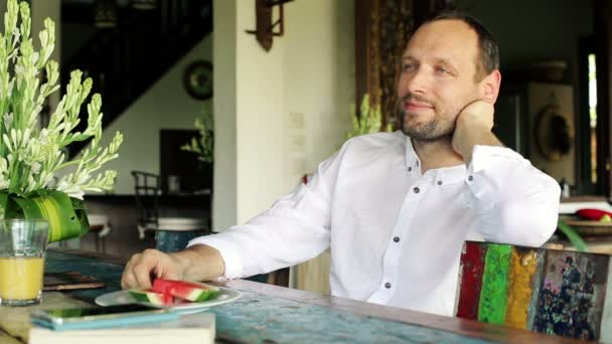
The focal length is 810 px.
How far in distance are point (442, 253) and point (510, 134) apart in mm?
7389

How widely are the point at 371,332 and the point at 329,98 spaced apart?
181 inches

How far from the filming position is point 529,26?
364 inches

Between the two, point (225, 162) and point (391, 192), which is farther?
point (225, 162)

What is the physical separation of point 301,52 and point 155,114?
18.5ft

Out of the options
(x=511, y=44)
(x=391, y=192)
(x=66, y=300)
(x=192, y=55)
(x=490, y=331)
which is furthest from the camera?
(x=192, y=55)

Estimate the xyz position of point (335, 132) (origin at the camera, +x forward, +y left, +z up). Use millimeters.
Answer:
(5699, -208, 279)

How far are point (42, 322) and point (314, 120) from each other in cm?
464

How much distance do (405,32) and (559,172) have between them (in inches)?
156

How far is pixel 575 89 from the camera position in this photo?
30.3 ft

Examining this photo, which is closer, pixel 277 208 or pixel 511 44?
pixel 277 208

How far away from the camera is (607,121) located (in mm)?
6176

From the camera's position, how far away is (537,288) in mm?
1360

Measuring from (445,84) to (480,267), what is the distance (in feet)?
2.35

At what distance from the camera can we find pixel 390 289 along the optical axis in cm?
199

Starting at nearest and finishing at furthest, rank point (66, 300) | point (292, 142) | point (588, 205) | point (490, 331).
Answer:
point (490, 331), point (66, 300), point (588, 205), point (292, 142)

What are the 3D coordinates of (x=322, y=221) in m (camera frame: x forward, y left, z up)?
(2.23, -0.05, -0.14)

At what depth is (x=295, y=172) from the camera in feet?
18.0

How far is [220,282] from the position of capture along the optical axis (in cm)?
176

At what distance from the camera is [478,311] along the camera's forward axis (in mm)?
1439

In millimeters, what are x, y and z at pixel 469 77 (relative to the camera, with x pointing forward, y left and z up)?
(2076, -418, 240)

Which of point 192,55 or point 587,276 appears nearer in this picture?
point 587,276

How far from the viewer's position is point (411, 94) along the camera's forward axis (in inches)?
80.8
